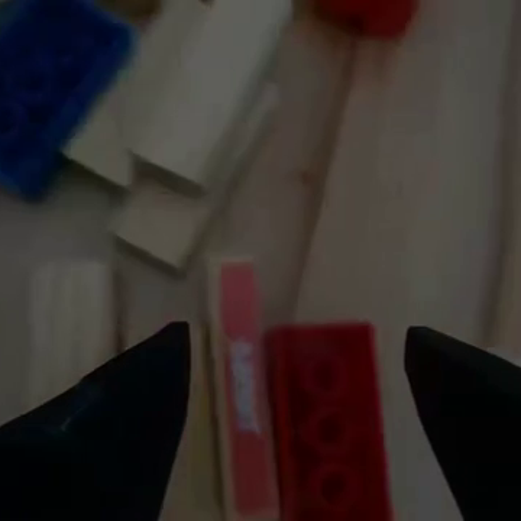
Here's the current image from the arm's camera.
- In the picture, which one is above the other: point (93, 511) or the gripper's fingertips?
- In the picture, the gripper's fingertips are above point (93, 511).
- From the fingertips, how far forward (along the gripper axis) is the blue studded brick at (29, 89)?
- I'd say 0.056 meters.
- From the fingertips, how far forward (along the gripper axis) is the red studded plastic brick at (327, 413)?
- I'd say 0.012 meters.
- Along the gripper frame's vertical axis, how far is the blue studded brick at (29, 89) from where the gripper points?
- Move the gripper 0.055 meters up.
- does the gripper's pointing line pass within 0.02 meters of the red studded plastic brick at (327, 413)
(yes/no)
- no
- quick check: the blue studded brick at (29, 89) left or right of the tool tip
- It's left for the blue studded brick at (29, 89).
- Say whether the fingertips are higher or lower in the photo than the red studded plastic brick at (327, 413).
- The fingertips are higher in the photo.
